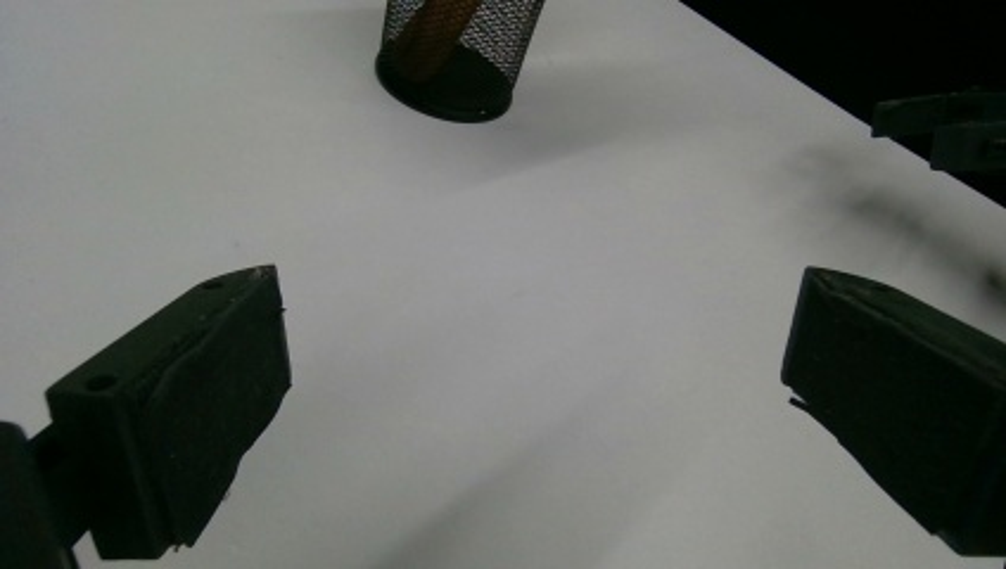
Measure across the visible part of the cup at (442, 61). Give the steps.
True size: about 8.3 cm
Endpoints: (376, 61), (523, 61)
Apparent size = 523 - 376 = 147 px
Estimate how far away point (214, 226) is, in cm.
19.5
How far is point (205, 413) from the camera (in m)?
0.067
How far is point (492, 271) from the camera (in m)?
0.224
